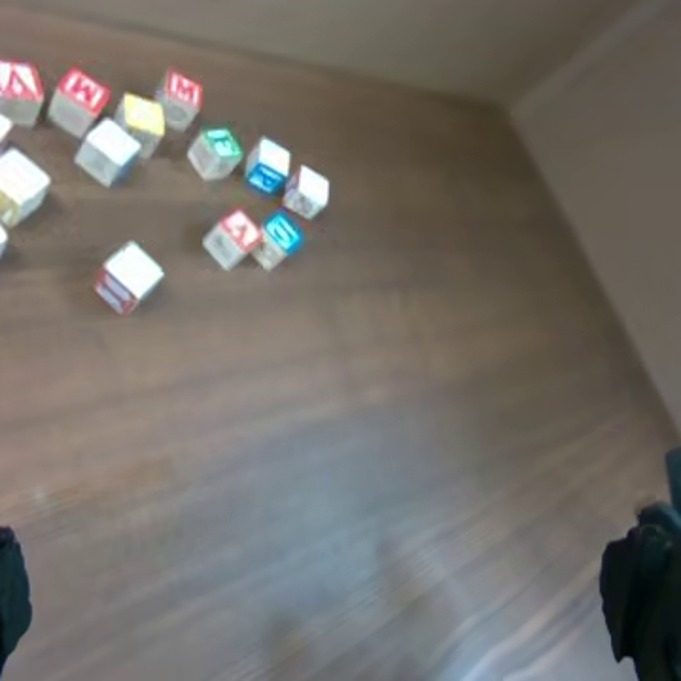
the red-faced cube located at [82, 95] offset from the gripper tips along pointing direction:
16.1 inches
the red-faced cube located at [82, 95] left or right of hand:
left
